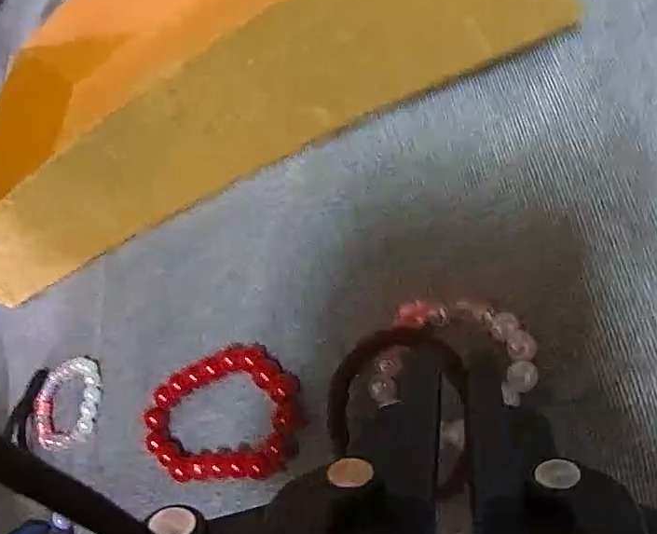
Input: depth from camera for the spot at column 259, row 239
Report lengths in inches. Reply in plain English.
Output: Roughly 8.6 in from the viewpoint.
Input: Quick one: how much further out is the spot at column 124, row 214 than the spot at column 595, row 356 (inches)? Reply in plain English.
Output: Looks like 4.6 in.
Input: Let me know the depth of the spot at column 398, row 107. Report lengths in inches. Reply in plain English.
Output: 8.0 in from the camera.
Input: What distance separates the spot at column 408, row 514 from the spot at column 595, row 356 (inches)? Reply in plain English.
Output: Straight line: 3.1 in.
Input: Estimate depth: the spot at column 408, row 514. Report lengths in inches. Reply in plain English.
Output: Estimated at 3.1 in.
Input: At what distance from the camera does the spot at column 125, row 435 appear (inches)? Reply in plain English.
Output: I'd estimate 8.8 in.
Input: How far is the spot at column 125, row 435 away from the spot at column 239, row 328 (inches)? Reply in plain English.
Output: Just about 3.0 in.
